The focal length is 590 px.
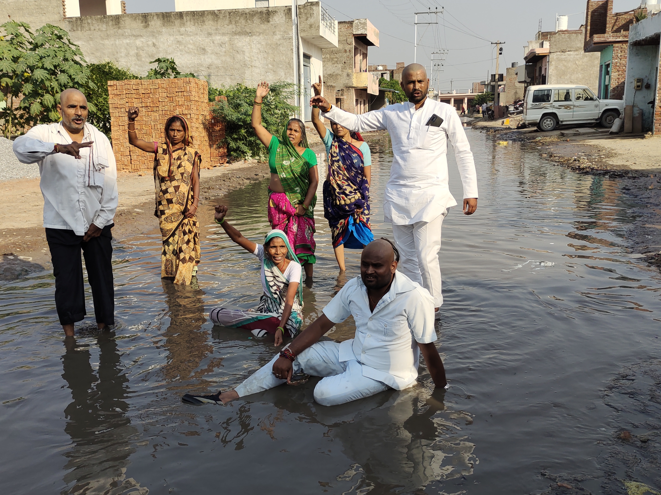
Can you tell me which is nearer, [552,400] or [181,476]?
[181,476]

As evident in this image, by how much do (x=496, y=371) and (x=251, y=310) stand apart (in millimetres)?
2176

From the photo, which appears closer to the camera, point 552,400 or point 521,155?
point 552,400

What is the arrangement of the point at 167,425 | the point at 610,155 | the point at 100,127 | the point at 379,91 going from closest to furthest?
the point at 167,425, the point at 610,155, the point at 100,127, the point at 379,91

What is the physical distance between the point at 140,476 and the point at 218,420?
608 mm

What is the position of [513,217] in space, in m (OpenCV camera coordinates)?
(2.97, -0.49, 9.63)

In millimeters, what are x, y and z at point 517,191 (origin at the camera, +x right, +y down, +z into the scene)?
(3896, -1174, 12422)

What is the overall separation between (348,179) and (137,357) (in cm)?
297

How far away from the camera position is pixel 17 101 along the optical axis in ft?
79.8

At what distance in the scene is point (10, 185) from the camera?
13609mm

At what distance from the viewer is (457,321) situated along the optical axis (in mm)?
4994

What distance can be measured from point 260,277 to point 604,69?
32050mm

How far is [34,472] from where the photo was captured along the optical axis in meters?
2.88

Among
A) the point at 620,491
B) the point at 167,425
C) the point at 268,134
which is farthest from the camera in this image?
the point at 268,134

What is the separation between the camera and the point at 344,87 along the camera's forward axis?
43579 mm

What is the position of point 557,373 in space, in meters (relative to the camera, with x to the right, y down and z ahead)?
(1.49, 0.83, 3.92)

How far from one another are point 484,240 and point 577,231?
1.44 m

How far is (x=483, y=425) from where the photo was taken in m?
3.30

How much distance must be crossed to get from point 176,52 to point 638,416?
2562cm

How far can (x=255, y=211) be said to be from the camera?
10.7 meters

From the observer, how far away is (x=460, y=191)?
43.0 feet

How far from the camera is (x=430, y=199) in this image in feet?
15.2

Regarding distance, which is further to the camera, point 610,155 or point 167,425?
point 610,155
